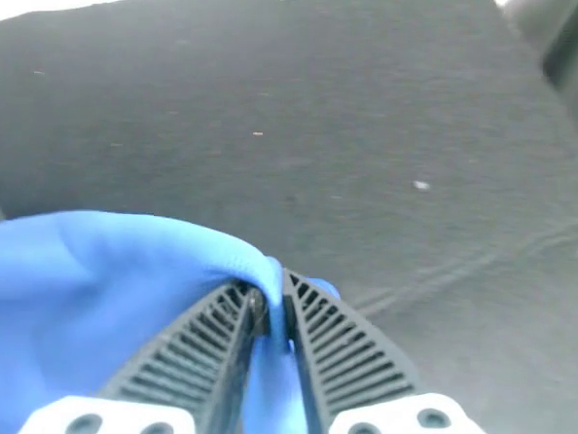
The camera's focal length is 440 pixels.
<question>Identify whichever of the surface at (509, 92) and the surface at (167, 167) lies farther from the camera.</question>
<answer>the surface at (509, 92)</answer>
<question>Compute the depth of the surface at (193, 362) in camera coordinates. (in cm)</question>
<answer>9.5 centimeters</answer>
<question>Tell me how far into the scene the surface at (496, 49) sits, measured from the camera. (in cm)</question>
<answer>40.0 centimeters</answer>
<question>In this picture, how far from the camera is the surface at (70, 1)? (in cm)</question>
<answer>34.6 centimeters</answer>
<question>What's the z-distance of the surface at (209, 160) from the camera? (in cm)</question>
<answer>32.7 centimeters</answer>
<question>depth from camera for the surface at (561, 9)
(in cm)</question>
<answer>58.6 centimeters</answer>
